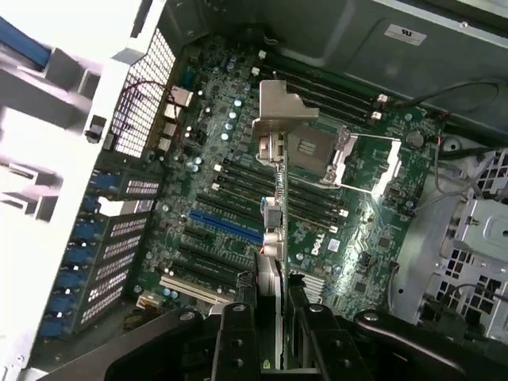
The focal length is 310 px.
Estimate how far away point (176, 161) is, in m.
0.36
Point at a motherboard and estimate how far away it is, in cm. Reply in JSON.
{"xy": [359, 164], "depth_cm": 36.1}
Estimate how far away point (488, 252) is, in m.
0.28
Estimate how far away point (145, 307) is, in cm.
32.0
